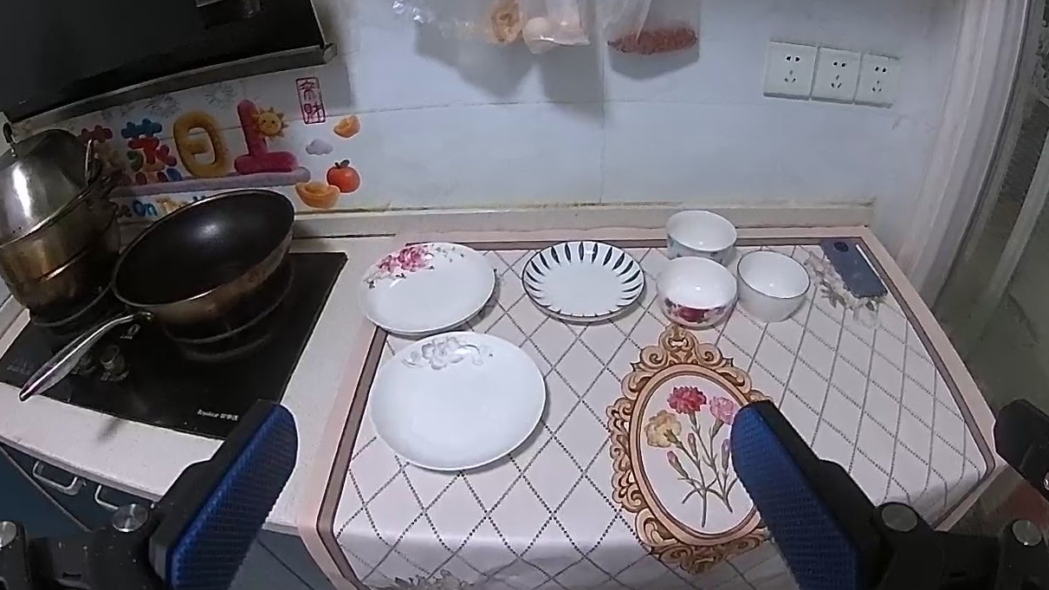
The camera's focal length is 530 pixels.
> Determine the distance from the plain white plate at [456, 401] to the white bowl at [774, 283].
Estimated: 49.3 cm.
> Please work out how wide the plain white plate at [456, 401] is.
I'd say 21.5 cm.
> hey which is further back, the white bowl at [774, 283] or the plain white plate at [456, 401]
I'd go with the white bowl.
